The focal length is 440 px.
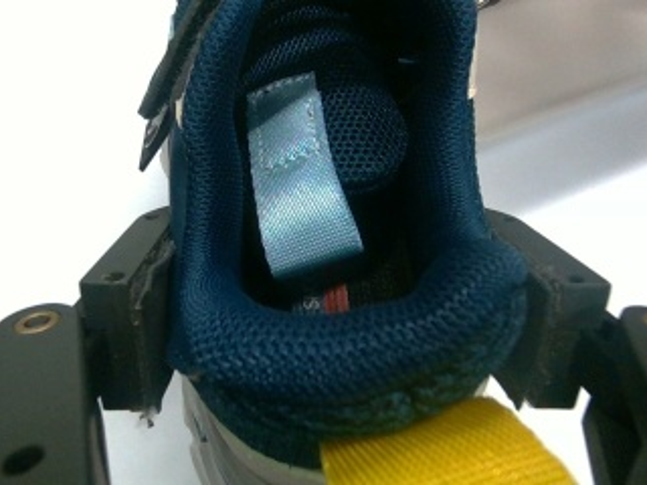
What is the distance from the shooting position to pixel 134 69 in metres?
0.260

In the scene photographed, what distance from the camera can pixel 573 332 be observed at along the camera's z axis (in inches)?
3.10

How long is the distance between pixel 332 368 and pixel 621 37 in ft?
1.185

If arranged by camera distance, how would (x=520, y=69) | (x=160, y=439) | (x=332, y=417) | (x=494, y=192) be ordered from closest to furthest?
(x=332, y=417) → (x=160, y=439) → (x=494, y=192) → (x=520, y=69)

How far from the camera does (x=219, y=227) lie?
7.7 centimetres

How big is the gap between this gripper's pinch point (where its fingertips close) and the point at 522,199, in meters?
0.169

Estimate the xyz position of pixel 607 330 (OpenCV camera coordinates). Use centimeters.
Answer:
(4.9, 1.5, 7.8)

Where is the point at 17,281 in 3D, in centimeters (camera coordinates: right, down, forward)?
(-14.3, 1.8, 19.5)

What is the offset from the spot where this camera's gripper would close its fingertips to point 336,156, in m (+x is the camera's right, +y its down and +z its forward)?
(-0.001, -0.018, -0.030)

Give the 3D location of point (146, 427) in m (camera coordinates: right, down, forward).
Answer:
(-0.072, 0.075, 0.173)

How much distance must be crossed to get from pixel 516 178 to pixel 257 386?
0.742 feet

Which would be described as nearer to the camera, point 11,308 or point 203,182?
point 203,182

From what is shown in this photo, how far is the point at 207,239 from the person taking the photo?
0.248 feet

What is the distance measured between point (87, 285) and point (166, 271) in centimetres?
1.5

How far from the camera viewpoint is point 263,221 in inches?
3.15

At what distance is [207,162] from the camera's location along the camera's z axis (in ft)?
0.245

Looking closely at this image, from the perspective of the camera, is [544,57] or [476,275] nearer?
[476,275]

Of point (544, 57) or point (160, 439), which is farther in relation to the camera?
point (544, 57)

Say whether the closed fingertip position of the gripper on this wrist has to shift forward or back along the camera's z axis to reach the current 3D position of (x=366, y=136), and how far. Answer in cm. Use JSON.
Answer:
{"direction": "back", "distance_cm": 2.9}

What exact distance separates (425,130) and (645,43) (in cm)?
32.7

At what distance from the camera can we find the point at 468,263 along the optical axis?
7.3 centimetres

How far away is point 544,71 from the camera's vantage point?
289 millimetres

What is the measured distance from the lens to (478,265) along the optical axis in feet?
0.237

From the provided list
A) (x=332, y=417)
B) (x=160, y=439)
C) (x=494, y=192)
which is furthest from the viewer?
(x=494, y=192)

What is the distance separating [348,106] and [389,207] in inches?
0.83

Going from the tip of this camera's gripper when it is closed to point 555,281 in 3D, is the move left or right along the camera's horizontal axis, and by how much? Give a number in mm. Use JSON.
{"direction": "right", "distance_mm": 37}
